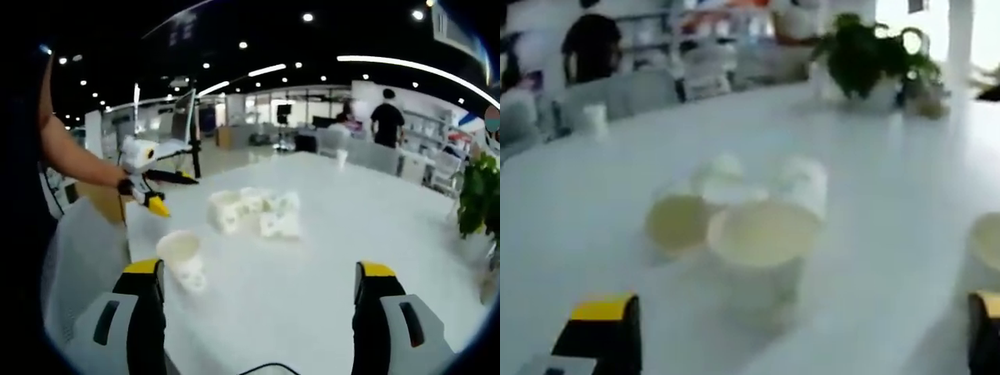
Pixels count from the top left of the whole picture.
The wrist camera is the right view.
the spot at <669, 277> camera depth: 273 millimeters
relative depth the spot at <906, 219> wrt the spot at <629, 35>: -3808 millimeters
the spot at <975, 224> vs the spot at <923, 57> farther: The spot at <923, 57>
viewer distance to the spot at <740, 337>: 206 millimeters
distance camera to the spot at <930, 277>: 226 millimeters
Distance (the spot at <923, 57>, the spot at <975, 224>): 699 millimeters
